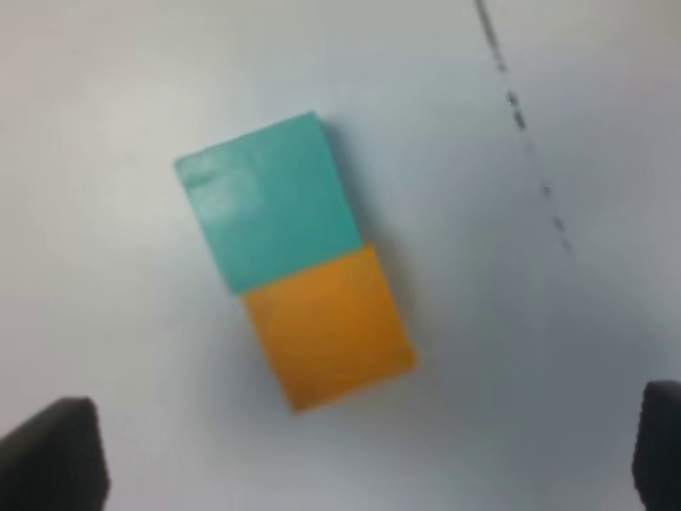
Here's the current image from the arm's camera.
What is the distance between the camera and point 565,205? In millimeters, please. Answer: 224
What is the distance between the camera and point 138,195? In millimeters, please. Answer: 214
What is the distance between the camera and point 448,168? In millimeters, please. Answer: 222
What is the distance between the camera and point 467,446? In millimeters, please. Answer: 225
